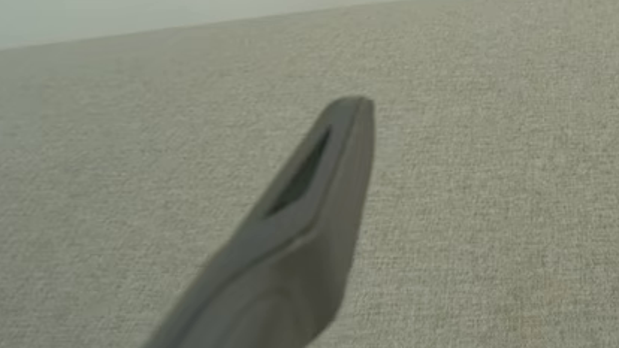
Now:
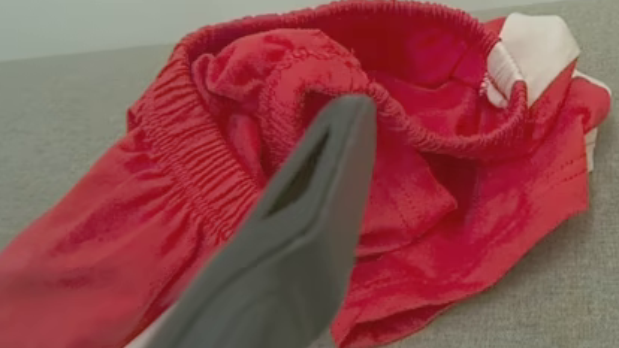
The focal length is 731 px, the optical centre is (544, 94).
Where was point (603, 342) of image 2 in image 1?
[555, 292]
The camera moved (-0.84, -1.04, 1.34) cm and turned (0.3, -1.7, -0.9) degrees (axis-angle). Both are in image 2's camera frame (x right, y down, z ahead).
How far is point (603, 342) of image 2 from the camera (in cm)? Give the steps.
In image 1: (555, 292)
Lens distortion: small
Corrected for the turn = (555, 292) rotated by (-0.3, 1.7, 0.9) degrees = (574, 297)
Parallax in y = 297 - 342 = -45 px
Pixels from centre = 297 - 94 = 203 px
Depth = (focal length × move down - pixels from centre × move ahead) / parallax = (731 × (-1.04) - 203 × 1.34) / (-45) = (-760.24 - 272.02) / (-45) = -1032.26 / (-45) = 22.9 cm
